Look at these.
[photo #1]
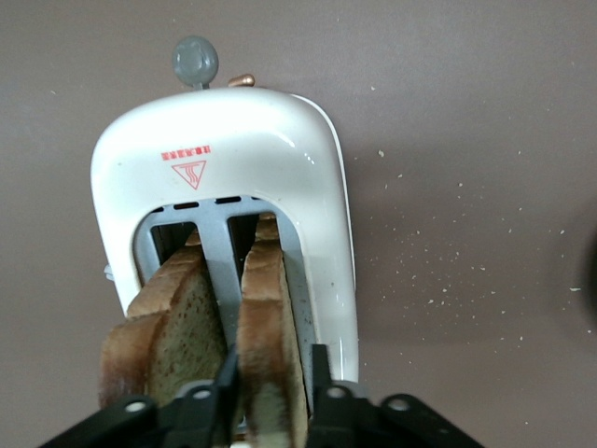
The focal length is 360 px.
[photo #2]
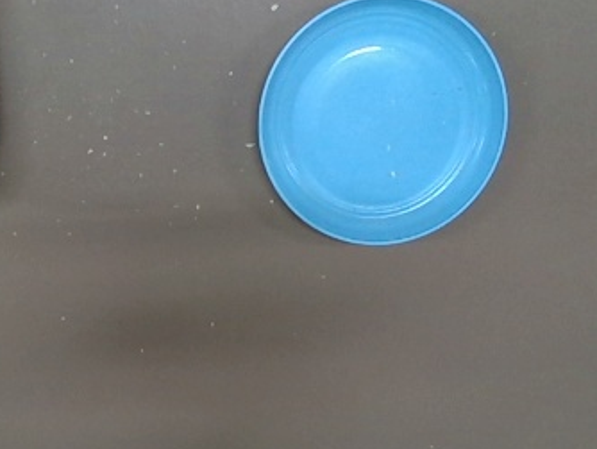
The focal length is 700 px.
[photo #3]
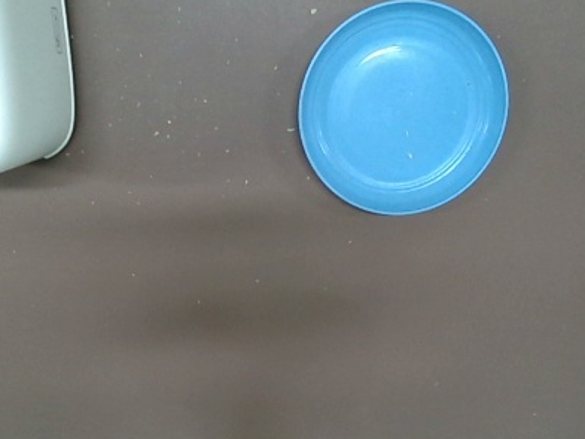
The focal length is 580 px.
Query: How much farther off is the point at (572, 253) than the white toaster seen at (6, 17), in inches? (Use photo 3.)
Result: 8.7
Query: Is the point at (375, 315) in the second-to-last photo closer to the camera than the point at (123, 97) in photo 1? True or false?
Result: False.
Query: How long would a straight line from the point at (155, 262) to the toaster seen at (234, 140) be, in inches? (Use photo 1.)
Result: 3.2
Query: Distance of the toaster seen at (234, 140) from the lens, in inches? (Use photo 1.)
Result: 6.6
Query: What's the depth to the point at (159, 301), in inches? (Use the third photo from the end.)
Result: 6.3
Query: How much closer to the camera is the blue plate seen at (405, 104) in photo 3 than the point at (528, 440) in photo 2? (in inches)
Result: 4.0
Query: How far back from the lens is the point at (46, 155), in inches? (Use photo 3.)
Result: 21.2
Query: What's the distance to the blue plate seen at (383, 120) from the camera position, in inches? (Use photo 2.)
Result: 22.8
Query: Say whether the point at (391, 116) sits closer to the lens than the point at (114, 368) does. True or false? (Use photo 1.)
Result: False.
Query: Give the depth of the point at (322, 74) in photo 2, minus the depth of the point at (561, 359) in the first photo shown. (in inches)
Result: 7.8
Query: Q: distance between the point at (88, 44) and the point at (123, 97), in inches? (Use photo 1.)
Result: 2.0
